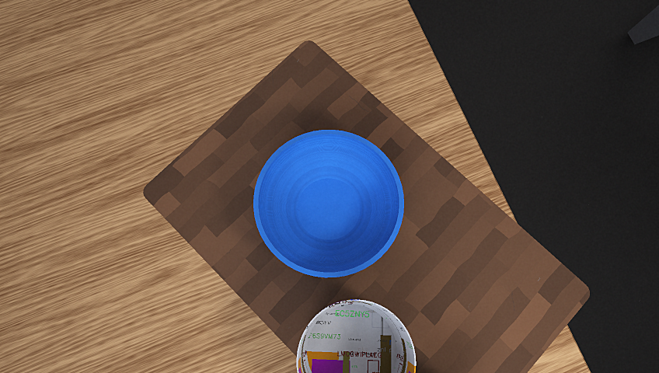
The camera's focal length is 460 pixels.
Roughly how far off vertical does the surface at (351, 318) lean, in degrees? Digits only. 90
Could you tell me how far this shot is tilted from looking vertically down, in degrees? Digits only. 13
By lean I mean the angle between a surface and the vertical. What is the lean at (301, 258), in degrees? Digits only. 38
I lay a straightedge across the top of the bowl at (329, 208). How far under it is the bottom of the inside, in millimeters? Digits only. 42
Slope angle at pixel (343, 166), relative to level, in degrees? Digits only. 36
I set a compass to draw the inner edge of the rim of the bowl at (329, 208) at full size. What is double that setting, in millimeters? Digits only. 138
